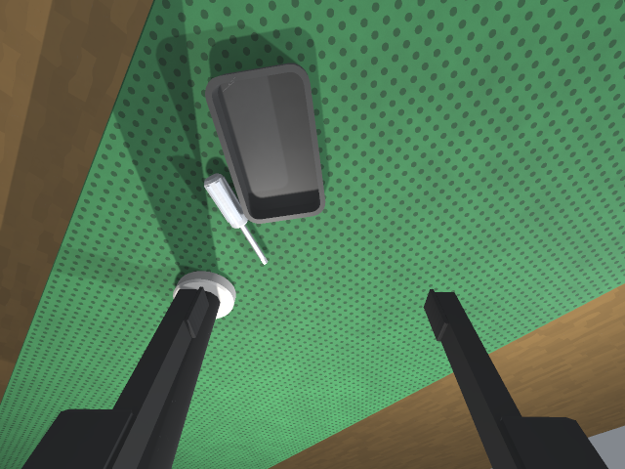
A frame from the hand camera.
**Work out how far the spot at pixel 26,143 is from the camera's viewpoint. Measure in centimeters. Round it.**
100 cm

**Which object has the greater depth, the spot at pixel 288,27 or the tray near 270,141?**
the tray near 270,141

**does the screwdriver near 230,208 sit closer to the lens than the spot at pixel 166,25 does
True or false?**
false

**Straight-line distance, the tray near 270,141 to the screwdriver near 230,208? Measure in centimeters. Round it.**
9 cm

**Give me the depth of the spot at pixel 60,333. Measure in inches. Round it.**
19 in

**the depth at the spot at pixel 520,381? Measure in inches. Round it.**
86 in

